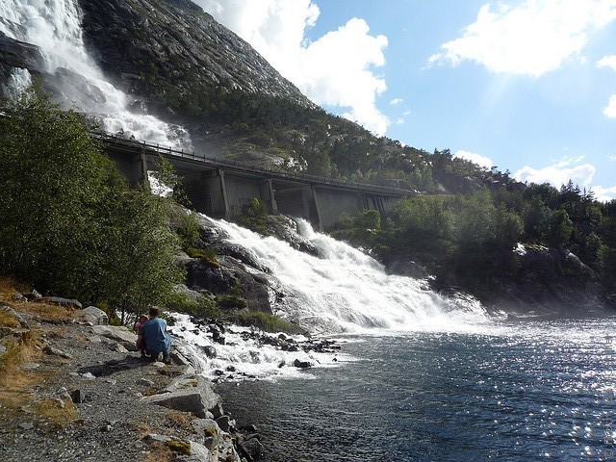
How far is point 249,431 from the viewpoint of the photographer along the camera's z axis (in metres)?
14.0

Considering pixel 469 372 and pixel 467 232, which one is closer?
pixel 469 372

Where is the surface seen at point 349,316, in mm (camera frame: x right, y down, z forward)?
(4219, 8584, 41656)

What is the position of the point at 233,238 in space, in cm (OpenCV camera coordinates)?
(-896, 87, 4962)

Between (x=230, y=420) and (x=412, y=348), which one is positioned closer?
(x=230, y=420)

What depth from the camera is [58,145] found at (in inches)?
763

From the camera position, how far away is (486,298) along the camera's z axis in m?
63.3

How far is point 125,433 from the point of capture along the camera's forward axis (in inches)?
287

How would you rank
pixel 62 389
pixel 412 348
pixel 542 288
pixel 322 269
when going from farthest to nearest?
pixel 542 288 → pixel 322 269 → pixel 412 348 → pixel 62 389

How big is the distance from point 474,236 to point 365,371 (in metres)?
59.3

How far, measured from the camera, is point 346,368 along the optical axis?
23.2 m

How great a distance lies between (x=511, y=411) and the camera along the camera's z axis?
639 inches

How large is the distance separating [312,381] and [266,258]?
28935 millimetres

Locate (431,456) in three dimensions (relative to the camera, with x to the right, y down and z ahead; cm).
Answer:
(371, 677, 1241)

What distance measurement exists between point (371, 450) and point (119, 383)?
25.0 feet

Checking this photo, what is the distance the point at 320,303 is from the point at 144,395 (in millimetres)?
32796

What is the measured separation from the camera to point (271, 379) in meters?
20.6

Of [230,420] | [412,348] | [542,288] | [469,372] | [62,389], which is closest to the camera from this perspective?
[62,389]

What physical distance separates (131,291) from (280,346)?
11.0 meters

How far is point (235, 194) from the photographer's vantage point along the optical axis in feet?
219

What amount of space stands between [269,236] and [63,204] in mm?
39546

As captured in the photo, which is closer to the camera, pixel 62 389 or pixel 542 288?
pixel 62 389

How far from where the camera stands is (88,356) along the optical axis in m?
12.1
